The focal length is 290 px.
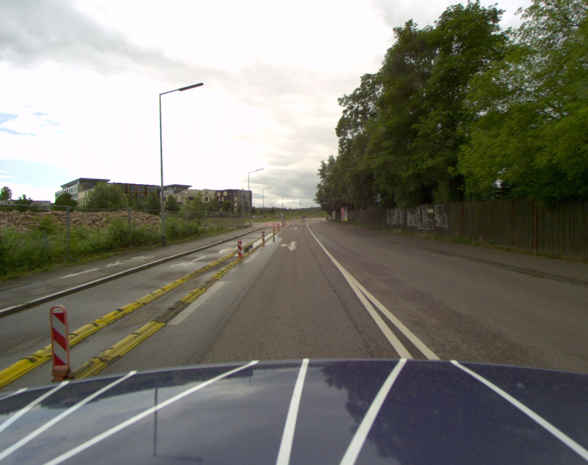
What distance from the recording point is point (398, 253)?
41.6ft

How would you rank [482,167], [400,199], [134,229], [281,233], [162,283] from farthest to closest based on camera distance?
1. [281,233]
2. [400,199]
3. [134,229]
4. [482,167]
5. [162,283]

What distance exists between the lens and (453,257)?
35.6 ft

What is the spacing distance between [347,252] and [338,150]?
1773 centimetres

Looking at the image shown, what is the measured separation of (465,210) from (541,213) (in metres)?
4.00

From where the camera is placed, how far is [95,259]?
11464 millimetres

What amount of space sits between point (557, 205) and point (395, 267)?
5.67 metres

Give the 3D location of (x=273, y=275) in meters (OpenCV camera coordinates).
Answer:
(-0.58, 1.24, 8.49)

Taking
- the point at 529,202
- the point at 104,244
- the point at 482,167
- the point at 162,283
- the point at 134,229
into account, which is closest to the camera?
the point at 162,283

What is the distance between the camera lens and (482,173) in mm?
8498

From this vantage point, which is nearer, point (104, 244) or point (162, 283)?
point (162, 283)

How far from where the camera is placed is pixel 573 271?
7575 millimetres

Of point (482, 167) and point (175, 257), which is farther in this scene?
point (175, 257)

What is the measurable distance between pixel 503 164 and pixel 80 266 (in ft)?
45.3

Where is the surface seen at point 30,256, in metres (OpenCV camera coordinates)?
(-7.87, 0.69, 9.09)

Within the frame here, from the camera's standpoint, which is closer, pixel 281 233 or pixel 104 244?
pixel 104 244

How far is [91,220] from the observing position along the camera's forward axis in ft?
80.8

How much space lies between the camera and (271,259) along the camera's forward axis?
1161 cm

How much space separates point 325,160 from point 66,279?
50.5 metres

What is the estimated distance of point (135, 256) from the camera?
42.6 ft

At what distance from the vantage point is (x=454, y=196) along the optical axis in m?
15.6

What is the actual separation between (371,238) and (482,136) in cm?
1168

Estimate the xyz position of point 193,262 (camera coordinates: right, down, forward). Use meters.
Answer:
(-3.94, 1.18, 11.71)
